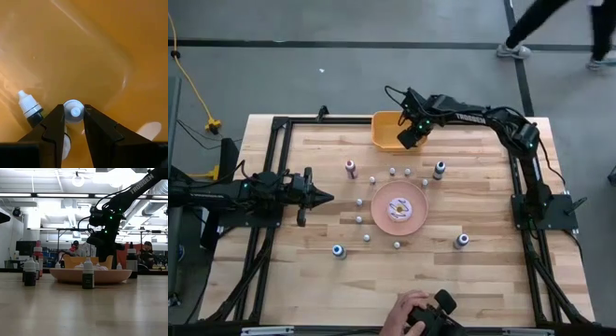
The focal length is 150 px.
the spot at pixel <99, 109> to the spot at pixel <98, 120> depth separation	71 mm
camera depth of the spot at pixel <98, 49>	151 mm
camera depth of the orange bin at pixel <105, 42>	151 mm
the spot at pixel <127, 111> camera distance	140 mm
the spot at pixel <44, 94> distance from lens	147 mm
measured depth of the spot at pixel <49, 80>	148 mm
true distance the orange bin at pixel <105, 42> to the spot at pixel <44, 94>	78 mm
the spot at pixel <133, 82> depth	149 mm
